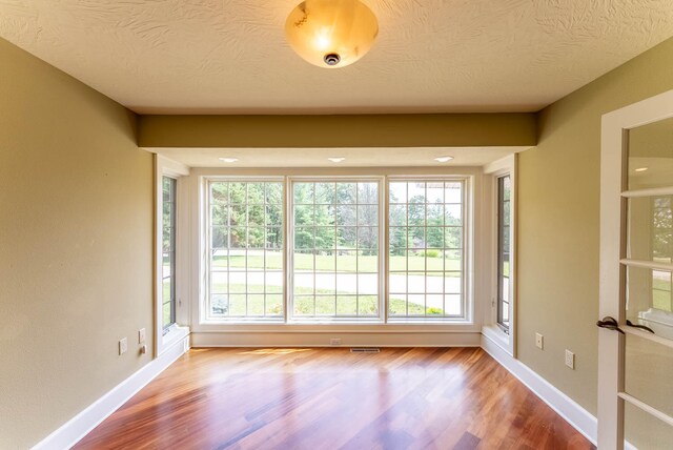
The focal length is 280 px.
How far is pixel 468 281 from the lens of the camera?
3047 millimetres

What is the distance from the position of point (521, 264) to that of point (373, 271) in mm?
1377

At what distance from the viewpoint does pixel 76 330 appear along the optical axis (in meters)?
1.70

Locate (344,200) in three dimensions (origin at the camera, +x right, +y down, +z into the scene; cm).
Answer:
(9, -28, 310)

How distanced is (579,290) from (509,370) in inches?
42.8

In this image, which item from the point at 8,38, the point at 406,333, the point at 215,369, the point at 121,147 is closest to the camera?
the point at 8,38

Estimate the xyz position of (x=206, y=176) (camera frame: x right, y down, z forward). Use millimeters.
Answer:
(-1388, -523, 2975)

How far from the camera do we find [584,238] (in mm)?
1771

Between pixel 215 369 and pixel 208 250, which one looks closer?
pixel 215 369

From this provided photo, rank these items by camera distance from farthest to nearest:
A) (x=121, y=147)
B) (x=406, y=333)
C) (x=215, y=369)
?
(x=406, y=333), (x=215, y=369), (x=121, y=147)

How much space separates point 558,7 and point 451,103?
2.99ft

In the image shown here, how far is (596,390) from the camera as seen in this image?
5.62 feet

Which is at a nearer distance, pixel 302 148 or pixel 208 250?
pixel 302 148

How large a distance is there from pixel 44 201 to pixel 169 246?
137 centimetres

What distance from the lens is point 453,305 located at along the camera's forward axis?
3102 millimetres

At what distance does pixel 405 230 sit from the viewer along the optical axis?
3.08m

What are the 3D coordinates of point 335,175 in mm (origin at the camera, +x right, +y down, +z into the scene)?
(-6, -537, 2992)

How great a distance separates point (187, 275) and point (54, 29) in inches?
88.6

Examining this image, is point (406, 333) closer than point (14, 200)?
No

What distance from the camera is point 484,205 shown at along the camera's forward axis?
2945mm

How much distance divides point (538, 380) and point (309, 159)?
2.61 metres

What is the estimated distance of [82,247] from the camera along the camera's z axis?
1743 millimetres

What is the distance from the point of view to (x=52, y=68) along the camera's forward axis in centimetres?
154
